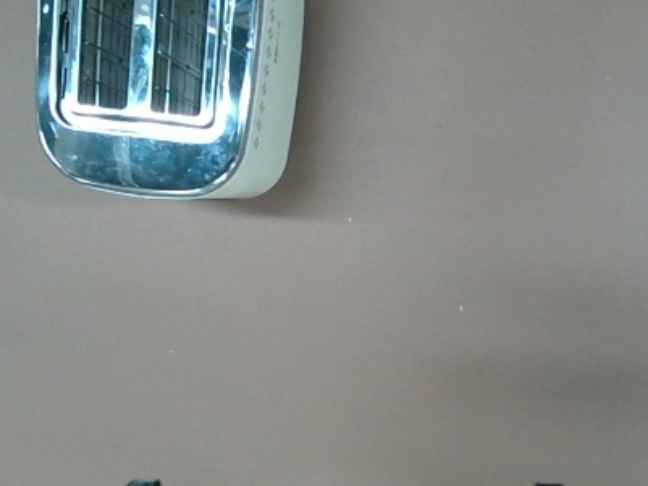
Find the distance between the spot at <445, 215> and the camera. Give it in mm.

606 millimetres.

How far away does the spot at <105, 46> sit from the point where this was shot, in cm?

48.6 centimetres.

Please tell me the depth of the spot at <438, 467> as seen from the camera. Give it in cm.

62.3 centimetres.

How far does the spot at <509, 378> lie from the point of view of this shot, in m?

0.607 metres.

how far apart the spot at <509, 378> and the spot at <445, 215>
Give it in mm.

176 millimetres.

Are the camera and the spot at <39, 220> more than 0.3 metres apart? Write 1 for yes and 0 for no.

1

